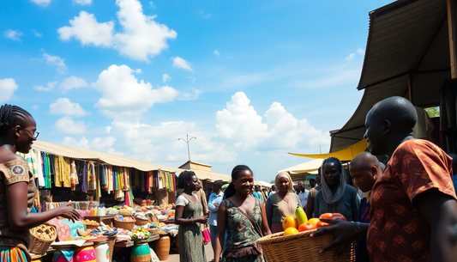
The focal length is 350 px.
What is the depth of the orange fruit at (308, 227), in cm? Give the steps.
Edge pixels: (298, 229), (315, 225)
Actual size ≈ 10.4 cm
Size in pixels = sqrt((315 - 298)^2 + (229 - 225)^2) = 17 px
Depth = focal length * actual size / size in pixels = 350 * 10.4 / 17 = 214.1 cm
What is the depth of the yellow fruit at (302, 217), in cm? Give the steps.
Edge pixels: (298, 205), (302, 223)
Actual size ≈ 12.3 cm
Size in pixels = sqrt((302 - 298)^2 + (223 - 205)^2) = 18 px
Depth = focal length * actual size / size in pixels = 350 * 12.3 / 18 = 239.2 cm
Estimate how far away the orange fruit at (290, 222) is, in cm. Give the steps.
Edge pixels: (282, 222), (297, 222)
Actual size ≈ 10.0 cm
Size in pixels = 297 - 282 = 15 px
Depth = focal length * actual size / size in pixels = 350 * 10.0 / 15 = 233.3 cm
